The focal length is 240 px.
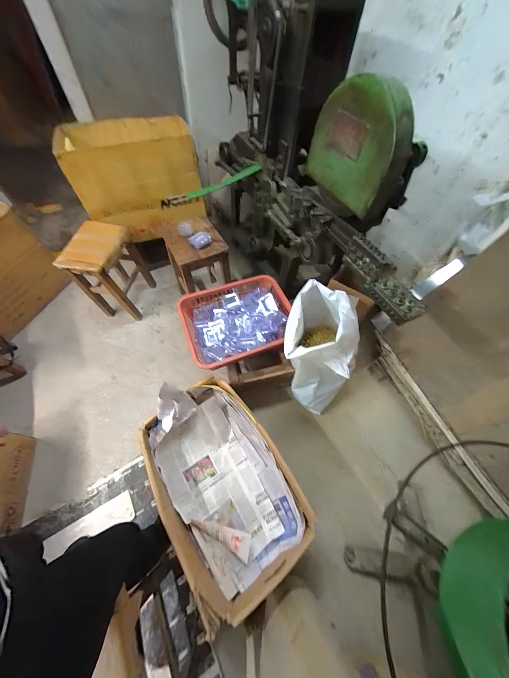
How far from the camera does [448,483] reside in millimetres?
1119

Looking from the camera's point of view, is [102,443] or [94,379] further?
[94,379]

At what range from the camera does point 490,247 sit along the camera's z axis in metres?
0.955

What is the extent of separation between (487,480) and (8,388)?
89.50 inches

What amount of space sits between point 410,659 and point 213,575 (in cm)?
76.0

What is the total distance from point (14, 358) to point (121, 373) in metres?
0.539

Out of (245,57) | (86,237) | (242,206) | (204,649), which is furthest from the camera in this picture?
(242,206)

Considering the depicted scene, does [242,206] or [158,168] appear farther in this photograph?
[242,206]

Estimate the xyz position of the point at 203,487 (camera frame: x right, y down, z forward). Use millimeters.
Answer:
(-188, 550, 872)

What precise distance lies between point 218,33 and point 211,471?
1.865 m

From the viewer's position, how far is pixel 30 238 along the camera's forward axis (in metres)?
1.326

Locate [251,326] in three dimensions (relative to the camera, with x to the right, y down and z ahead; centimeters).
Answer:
(-1.2, -5.7, 108.0)

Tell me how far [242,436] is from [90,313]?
45.97 inches

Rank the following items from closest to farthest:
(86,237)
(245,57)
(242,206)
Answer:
(245,57)
(86,237)
(242,206)

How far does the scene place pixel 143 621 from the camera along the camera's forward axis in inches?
32.95

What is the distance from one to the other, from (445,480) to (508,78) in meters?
1.613

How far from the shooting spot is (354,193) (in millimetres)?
698

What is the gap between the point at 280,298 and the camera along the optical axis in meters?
1.124

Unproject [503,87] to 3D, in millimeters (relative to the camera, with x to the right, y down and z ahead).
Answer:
(886, -896, 841)

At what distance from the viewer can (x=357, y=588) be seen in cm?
88.9

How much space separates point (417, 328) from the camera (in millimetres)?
1179

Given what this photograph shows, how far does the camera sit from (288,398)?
1252 millimetres

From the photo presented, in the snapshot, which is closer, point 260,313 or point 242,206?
point 260,313
